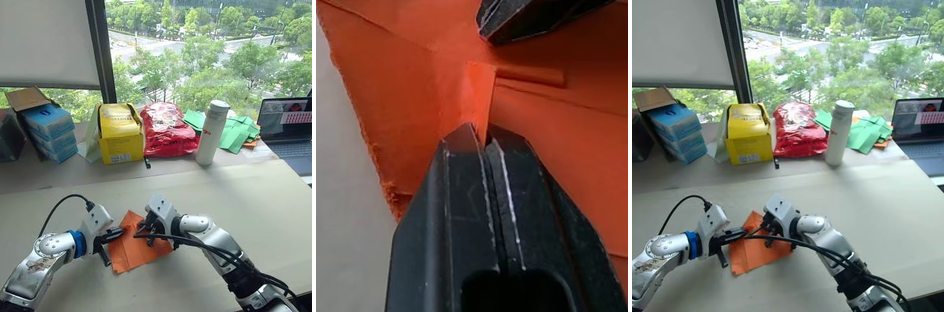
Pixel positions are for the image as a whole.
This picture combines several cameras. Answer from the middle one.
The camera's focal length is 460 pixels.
(1) The spot at pixel column 365, row 203 vs the spot at pixel column 545, row 83, which is nearer the lens?
Solution: spot at pixel column 365, row 203
(2) In this photo, does the spot at pixel column 405, row 258 lie less than 15cm from the point the shot was taken from? (Y/N)
Solution: Y
(3) Is the spot at pixel column 357, row 181 farther from the camera than the spot at pixel column 431, row 46, or is it the other way around?
Solution: spot at pixel column 431, row 46
(4) does the camera sit more than 22cm from the spot at pixel column 497, row 92
(Y/N)
Solution: N
(5) Work out how far the spot at pixel column 405, row 258 is from the spot at pixel column 497, row 92. In cm, please.
Solution: 6.0
(6) camera to the spot at pixel column 412, row 138 distance pls
In cm, please.
Solution: 10.3
